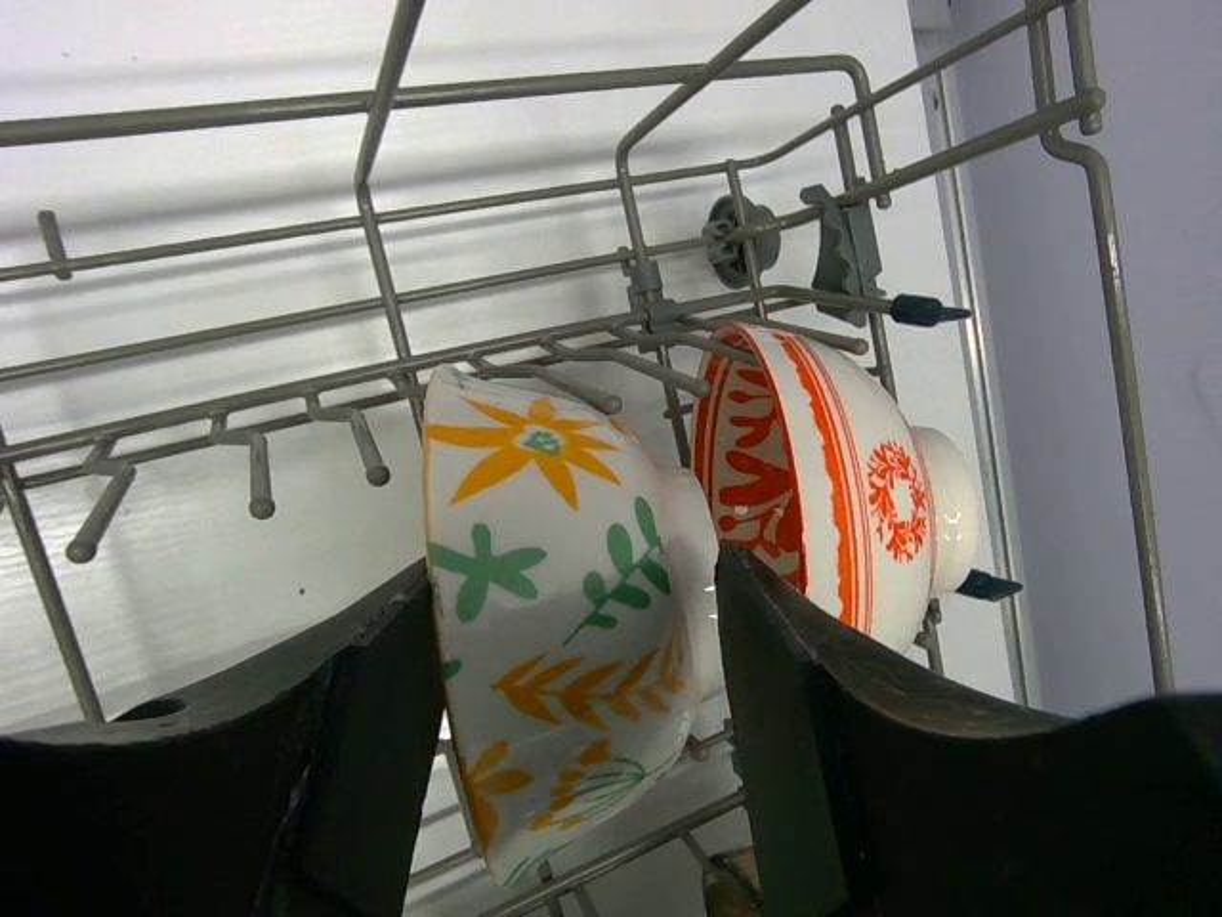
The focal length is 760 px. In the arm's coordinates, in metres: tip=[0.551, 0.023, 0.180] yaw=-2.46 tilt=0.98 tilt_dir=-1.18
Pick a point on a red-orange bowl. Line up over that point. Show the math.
Red-orange bowl: pixel (823, 478)
Going straight down, the gripper lands at: (588, 561)
Gap right in the picture ~ 0.051 m
Gap up in the picture ~ 0.017 m
Picture right, in the arm's axes = (cos(yaw), sin(yaw)) = (cos(-2.46), sin(-2.46)) = (-0.777, -0.630)
Picture up, in the arm's axes = (-sin(yaw), cos(yaw)) = (0.630, -0.777)
Move = gap right * picture right + gap up * picture up = 0.051 * (-0.777, -0.630) + 0.017 * (0.630, -0.777) = (-0.029, -0.045) m
New position = tip + move = (0.551, 0.023) + (-0.029, -0.045) = (0.522, -0.022) m
Length of the move = sqrt((-0.029)**2 + (-0.045)**2) = 0.054 m
Lined up already (within 0.02 m)? 0.054 >= 0.02, so no
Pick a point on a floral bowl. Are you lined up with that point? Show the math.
Floral bowl: pixel (554, 631)
Going straight down, the gripper lands at: (588, 561)
Gap right in the picture ~ -0.012 m
Gap up in the picture ~ -0.010 m
Picture right, in the arm's axes = (cos(yaw), sin(yaw)) = (cos(-2.46), sin(-2.46)) = (-0.777, -0.630)
Picture up, in the arm's axes = (-sin(yaw), cos(yaw)) = (0.630, -0.777)
Move = gap right * picture right + gap up * picture up = -0.012 * (-0.777, -0.630) + (-0.010) * (0.630, -0.777) = (0.003, 0.015) m
New position = tip + move = (0.551, 0.023) + (0.003, 0.015) = (0.554, 0.038) m
Length of the move = sqrt(0.003**2 + 0.015**2) = 0.015 m
Lined up (within 0.02 m)? 0.015 < 0.02, so yes
